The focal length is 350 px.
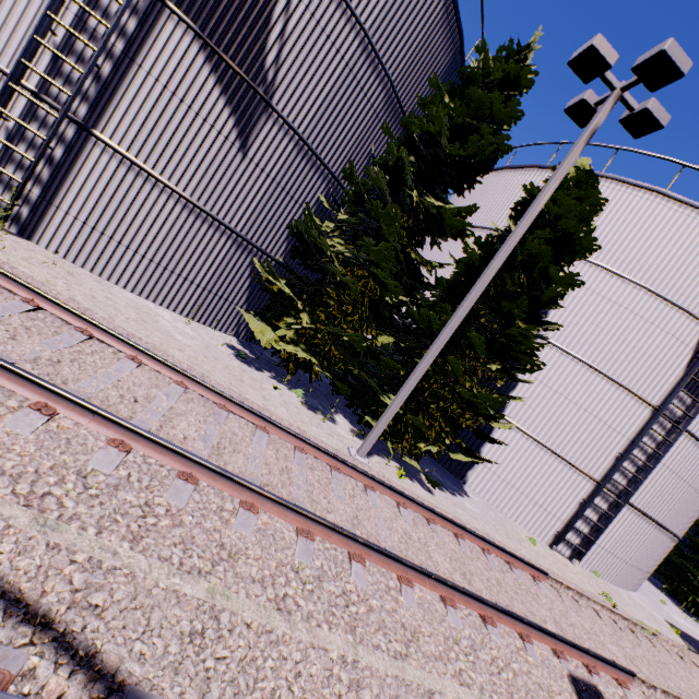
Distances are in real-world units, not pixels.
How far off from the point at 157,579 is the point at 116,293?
7.39 m

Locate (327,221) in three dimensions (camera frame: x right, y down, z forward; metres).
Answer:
(-0.68, -3.92, 10.66)

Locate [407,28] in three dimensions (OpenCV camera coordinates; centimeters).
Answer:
(164, -900, 981)

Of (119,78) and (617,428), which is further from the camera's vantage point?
(617,428)

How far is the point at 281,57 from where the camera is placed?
8445 mm

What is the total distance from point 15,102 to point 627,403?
18.1 metres

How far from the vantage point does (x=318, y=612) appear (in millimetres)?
3508

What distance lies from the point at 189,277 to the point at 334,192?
16.8 ft

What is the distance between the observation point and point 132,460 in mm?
3637

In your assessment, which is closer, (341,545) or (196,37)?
(341,545)

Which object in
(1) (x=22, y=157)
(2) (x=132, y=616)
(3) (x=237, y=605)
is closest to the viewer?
(2) (x=132, y=616)

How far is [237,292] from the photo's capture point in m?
10.5

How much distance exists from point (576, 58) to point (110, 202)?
10.7 meters

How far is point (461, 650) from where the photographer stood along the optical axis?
14.0 feet

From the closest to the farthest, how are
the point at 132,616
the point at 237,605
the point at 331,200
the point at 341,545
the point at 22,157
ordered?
the point at 132,616, the point at 237,605, the point at 341,545, the point at 22,157, the point at 331,200

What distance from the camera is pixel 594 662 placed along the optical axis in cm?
575

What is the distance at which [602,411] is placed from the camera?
1178 centimetres

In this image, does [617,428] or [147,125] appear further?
[617,428]

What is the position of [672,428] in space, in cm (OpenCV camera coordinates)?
(1085, 266, 1175)

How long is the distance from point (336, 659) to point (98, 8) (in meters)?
11.6

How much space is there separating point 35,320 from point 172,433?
2.62m

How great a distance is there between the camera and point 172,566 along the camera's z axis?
9.90 ft

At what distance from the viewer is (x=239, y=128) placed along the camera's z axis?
8.62 metres
